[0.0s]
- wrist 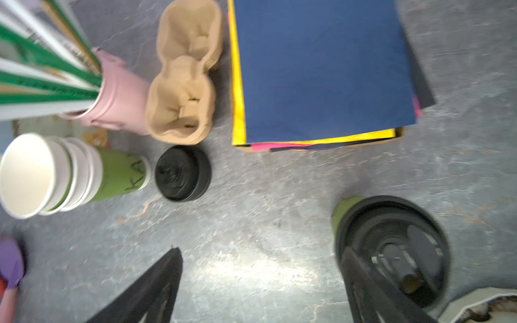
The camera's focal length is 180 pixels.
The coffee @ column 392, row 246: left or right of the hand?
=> right
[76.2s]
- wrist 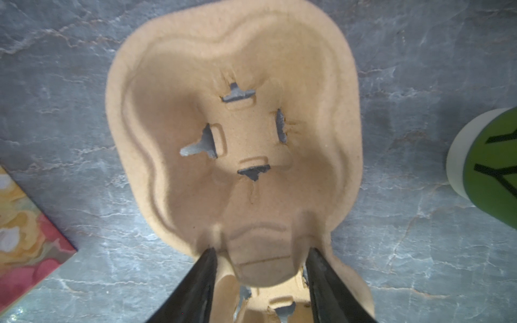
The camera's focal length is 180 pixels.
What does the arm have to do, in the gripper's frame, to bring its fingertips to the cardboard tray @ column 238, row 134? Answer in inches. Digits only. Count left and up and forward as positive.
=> 0.5, 1.9, 1.8
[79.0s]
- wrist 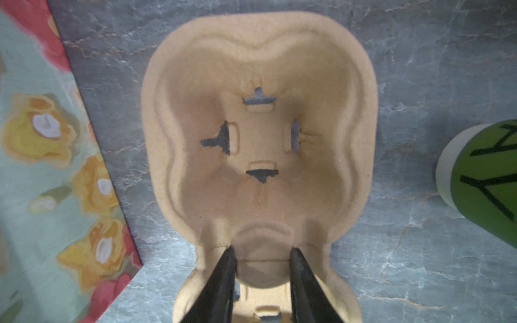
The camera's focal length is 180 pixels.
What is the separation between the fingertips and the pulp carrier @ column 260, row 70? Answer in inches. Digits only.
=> 3.6
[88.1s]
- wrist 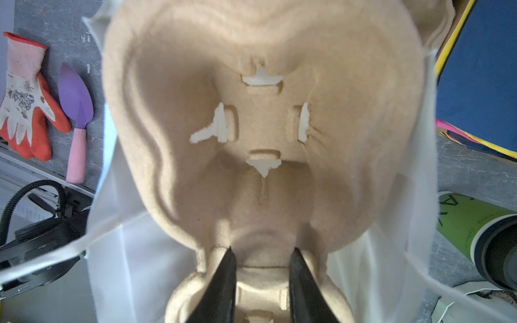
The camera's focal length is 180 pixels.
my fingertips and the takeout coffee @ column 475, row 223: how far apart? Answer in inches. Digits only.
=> 12.1
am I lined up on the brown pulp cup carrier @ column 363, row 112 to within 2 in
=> No.
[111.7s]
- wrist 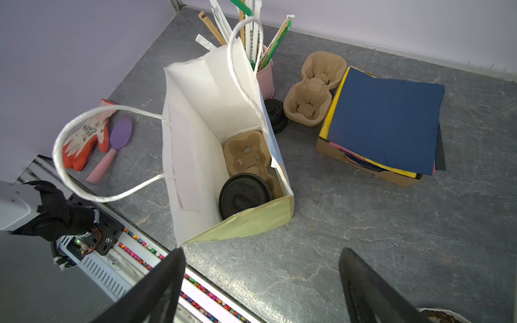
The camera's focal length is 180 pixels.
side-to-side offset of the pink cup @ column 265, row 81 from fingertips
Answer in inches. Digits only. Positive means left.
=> -0.7
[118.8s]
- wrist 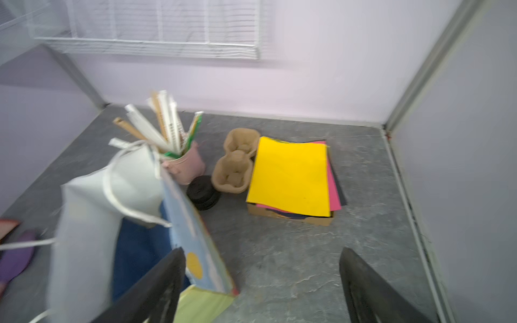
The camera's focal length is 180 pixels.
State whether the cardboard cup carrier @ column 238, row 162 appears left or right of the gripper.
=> left
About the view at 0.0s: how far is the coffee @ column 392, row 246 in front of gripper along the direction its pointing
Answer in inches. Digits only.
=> 1.5
